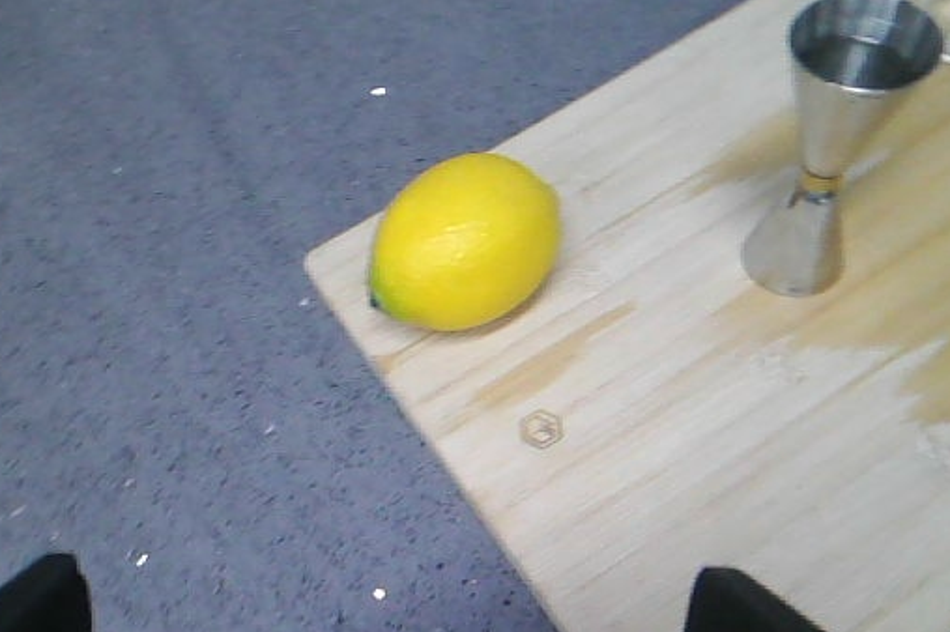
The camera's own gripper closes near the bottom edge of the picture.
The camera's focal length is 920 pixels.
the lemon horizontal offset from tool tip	right by 3.3 centimeters
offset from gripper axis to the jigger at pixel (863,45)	right by 16.0 centimeters, up by 6.2 centimeters
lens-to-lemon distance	35.1 centimeters
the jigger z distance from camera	30.9 centimeters
